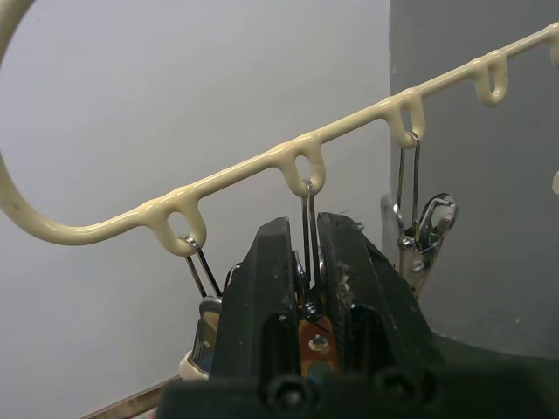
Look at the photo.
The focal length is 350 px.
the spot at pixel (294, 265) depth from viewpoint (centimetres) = 8.4
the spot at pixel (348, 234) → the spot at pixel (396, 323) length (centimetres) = 2.7
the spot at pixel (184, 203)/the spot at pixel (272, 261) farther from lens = spot at pixel (184, 203)
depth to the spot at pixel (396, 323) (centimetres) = 6.3
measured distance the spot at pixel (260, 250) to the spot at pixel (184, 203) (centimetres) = 4.1
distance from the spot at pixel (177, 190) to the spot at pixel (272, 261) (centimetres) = 5.0
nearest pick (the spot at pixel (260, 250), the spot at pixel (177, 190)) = spot at pixel (260, 250)
